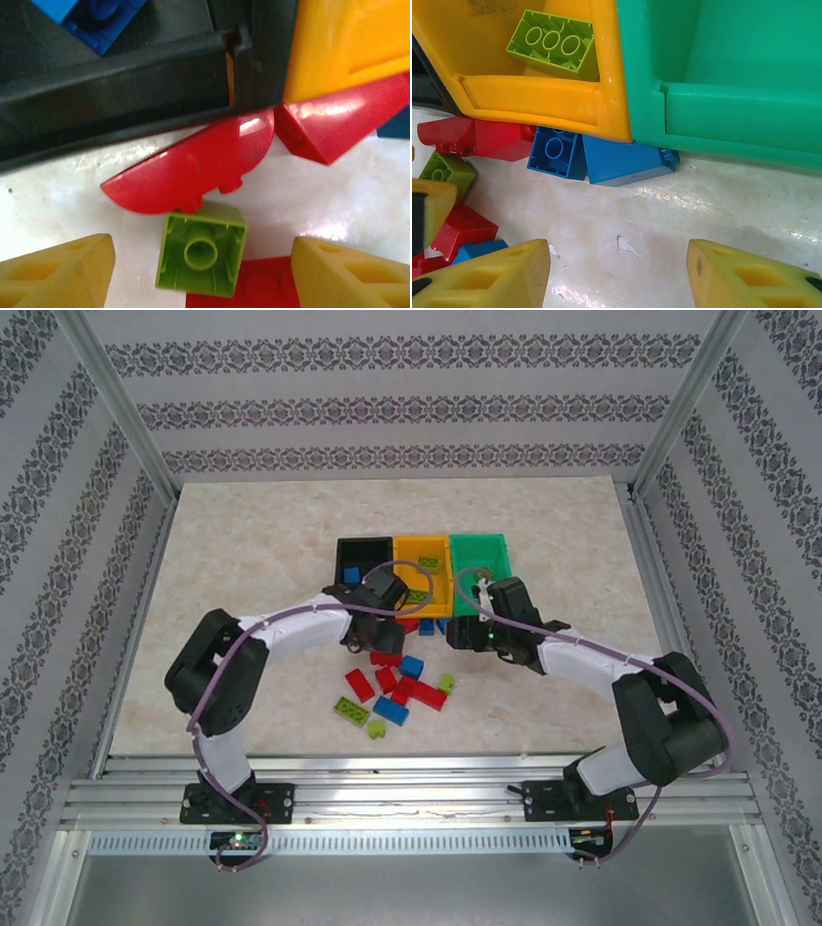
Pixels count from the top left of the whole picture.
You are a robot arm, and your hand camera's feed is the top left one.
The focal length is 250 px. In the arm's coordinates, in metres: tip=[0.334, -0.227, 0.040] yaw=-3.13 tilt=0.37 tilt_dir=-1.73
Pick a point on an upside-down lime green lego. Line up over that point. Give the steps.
Upside-down lime green lego: pixel (200, 256)
Spot straight below the gripper: (202, 242)
Offset right in the image: about 0.000 m
Offset up in the image: about -0.008 m
Image right, in the arm's axes = (cos(yaw), sin(yaw)) = (cos(-3.13), sin(-3.13)) = (-1.000, -0.012)
Image up, in the arm's axes = (-sin(yaw), cos(yaw)) = (0.012, -1.000)
Move = offset right * image right + offset up * image up = 0.000 * (-1.000, -0.012) + (-0.008) * (0.012, -1.000) = (0.000, 0.008) m
Goal = tip + move = (0.334, -0.227) + (0.000, 0.008) = (0.334, -0.219) m
Distance to move = sqrt(0.000^2 + 0.008^2) = 0.008 m
Lined up before the move (within 0.02 m)? 0.008 < 0.02, so yes
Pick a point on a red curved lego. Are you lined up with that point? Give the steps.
Red curved lego: pixel (191, 170)
Spot straight below the gripper: (202, 242)
Offset right in the image: about -0.004 m
Offset up in the image: about 0.030 m
Image right, in the arm's axes = (cos(yaw), sin(yaw)) = (cos(-3.13), sin(-3.13)) = (-1.000, -0.012)
Image up, in the arm's axes = (-sin(yaw), cos(yaw)) = (0.012, -1.000)
Move = offset right * image right + offset up * image up = -0.004 * (-1.000, -0.012) + 0.030 * (0.012, -1.000) = (0.004, -0.030) m
Goal = tip + move = (0.334, -0.227) + (0.004, -0.030) = (0.338, -0.257) m
Distance to move = sqrt(0.004^2 + (-0.030)^2) = 0.030 m
Lined up (within 0.02 m)? 0.030 >= 0.02, so no
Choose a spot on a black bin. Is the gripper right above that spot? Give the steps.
Black bin: pixel (128, 77)
Spot straight below the gripper: (202, 242)
Offset right in the image: about -0.020 m
Offset up in the image: about 0.056 m
Image right, in the arm's axes = (cos(yaw), sin(yaw)) = (cos(-3.13), sin(-3.13)) = (-1.000, -0.012)
Image up, in the arm's axes = (-sin(yaw), cos(yaw)) = (0.012, -1.000)
Move = offset right * image right + offset up * image up = -0.020 * (-1.000, -0.012) + 0.056 * (0.012, -1.000) = (0.021, -0.056) m
Goal = tip + move = (0.334, -0.227) + (0.021, -0.056) = (0.355, -0.283) m
Distance to move = sqrt(0.021^2 + (-0.056)^2) = 0.060 m
Lined up (within 0.02 m)? 0.060 >= 0.02, so no
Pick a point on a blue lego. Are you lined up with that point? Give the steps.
Blue lego: pixel (97, 16)
Spot straight below the gripper: (202, 242)
Offset right in the image: about -0.035 m
Offset up in the image: about 0.080 m
Image right, in the arm's axes = (cos(yaw), sin(yaw)) = (cos(-3.13), sin(-3.13)) = (-1.000, -0.012)
Image up, in the arm's axes = (-sin(yaw), cos(yaw)) = (0.012, -1.000)
Move = offset right * image right + offset up * image up = -0.035 * (-1.000, -0.012) + 0.080 * (0.012, -1.000) = (0.036, -0.080) m
Goal = tip + move = (0.334, -0.227) + (0.036, -0.080) = (0.370, -0.307) m
Distance to move = sqrt(0.036^2 + (-0.080)^2) = 0.088 m
Lined up (within 0.02 m)? 0.088 >= 0.02, so no
